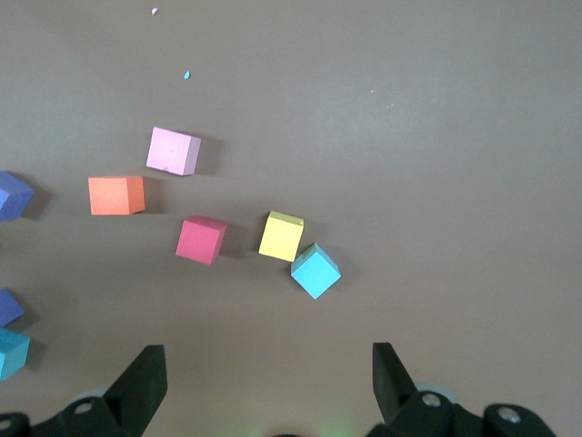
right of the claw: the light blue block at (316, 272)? Yes.
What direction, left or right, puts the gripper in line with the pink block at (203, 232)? left
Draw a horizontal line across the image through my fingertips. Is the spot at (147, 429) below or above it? Below.
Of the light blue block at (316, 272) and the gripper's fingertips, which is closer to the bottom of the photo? The gripper's fingertips.
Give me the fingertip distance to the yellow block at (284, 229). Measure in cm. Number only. 39.8
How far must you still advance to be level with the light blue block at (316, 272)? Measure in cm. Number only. 40.1
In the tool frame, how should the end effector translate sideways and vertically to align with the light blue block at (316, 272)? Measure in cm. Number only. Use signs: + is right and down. 5.1, 7.2
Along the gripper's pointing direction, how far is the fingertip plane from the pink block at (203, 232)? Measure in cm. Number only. 40.4
